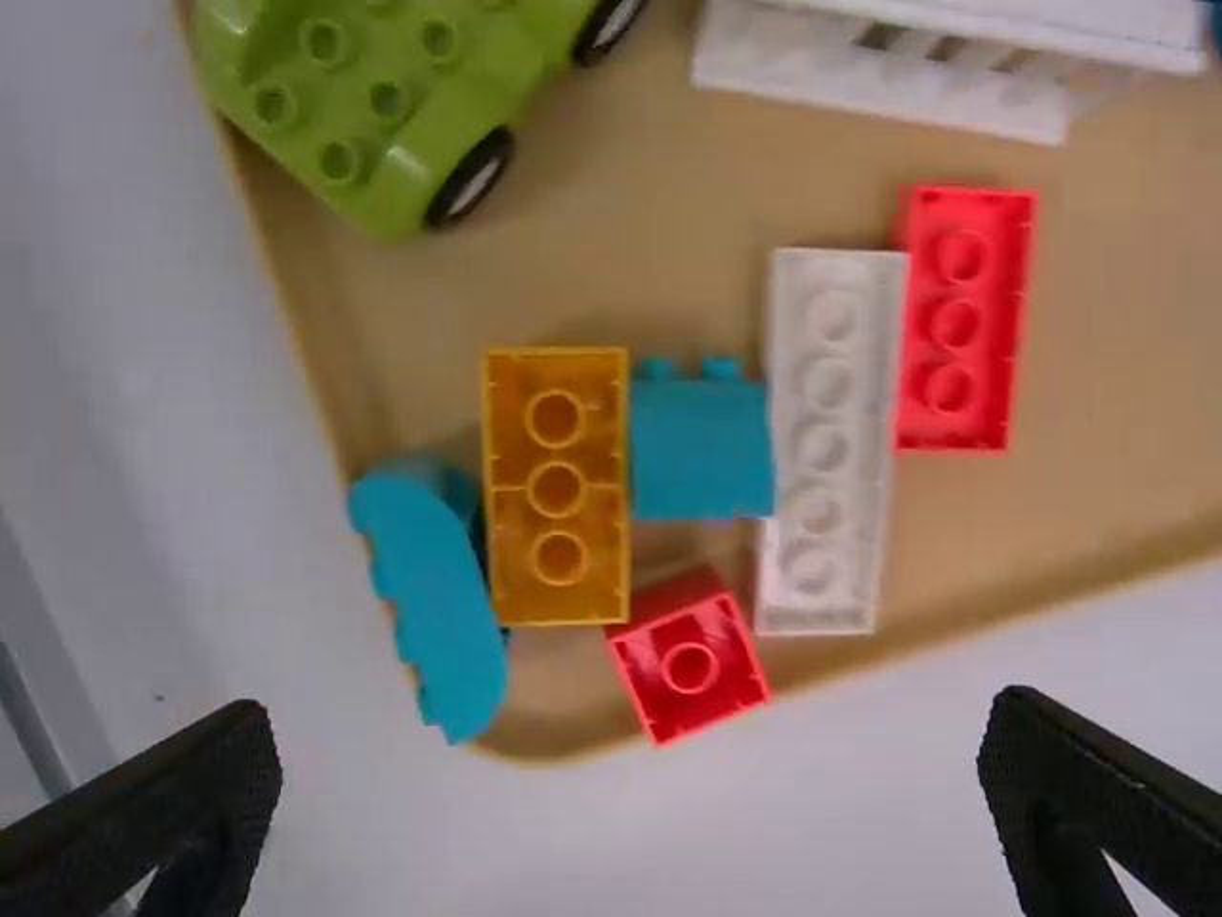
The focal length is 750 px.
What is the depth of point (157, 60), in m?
0.168
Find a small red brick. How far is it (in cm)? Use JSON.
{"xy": [688, 660], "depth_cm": 18.7}
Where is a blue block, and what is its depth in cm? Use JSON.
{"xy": [701, 449], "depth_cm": 16.5}
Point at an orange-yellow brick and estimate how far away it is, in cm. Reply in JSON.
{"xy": [506, 404], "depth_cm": 16.9}
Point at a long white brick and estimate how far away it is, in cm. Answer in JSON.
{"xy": [825, 440], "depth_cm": 18.5}
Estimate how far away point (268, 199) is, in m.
0.172
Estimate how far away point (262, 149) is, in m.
0.169
